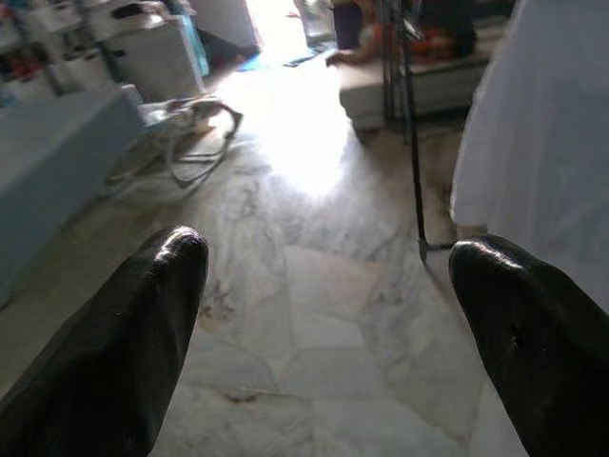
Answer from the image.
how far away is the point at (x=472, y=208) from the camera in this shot 69.0 cm.
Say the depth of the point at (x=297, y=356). 93.2 cm.
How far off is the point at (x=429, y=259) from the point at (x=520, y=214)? 46.4 cm.
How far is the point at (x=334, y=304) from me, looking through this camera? 102.5 cm.
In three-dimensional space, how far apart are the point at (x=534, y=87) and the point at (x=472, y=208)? 23.0 cm.
